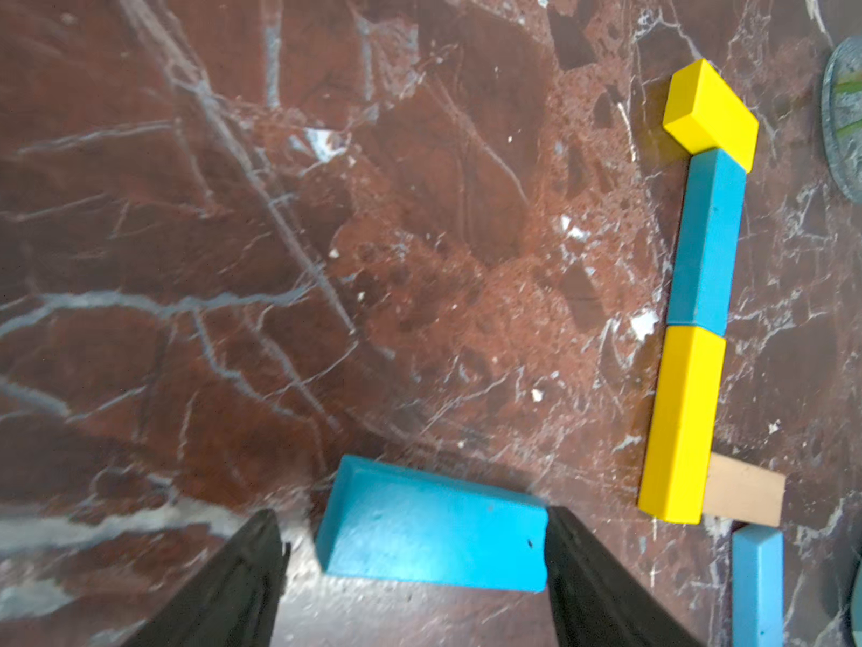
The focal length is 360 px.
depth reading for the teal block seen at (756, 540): 8.6 in.
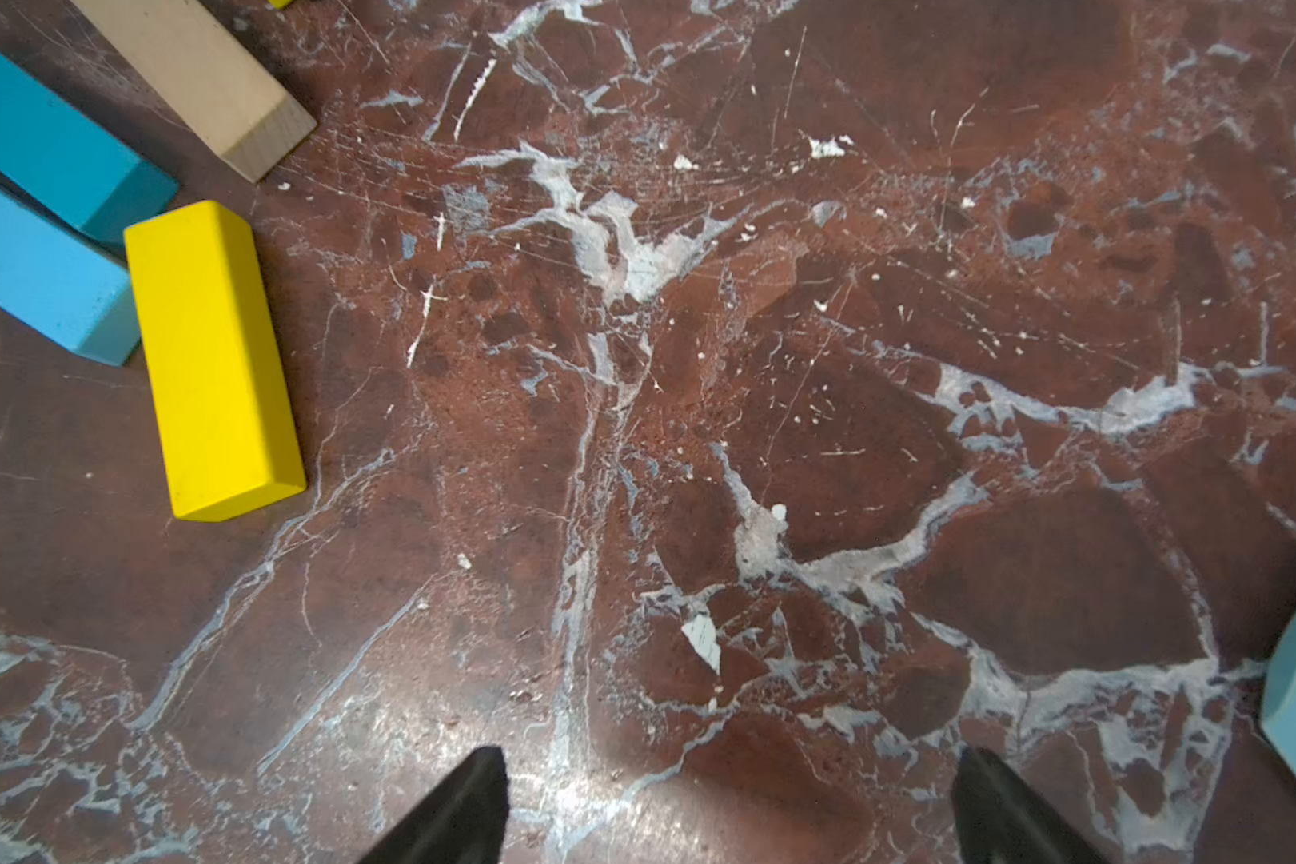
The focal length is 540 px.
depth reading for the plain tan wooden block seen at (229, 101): 7.0 in.
